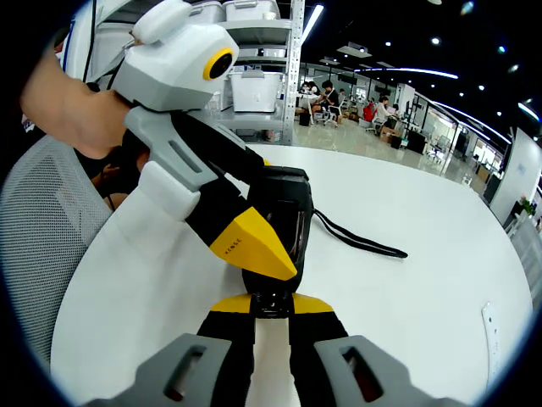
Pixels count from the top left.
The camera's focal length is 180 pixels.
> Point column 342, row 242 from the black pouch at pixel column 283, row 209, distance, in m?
0.112
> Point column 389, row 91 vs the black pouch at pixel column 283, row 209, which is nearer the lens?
black pouch at pixel column 283, row 209
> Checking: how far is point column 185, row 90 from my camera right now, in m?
0.085
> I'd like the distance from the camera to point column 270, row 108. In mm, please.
921
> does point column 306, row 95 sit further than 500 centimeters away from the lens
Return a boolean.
false
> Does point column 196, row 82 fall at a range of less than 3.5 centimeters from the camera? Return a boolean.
false
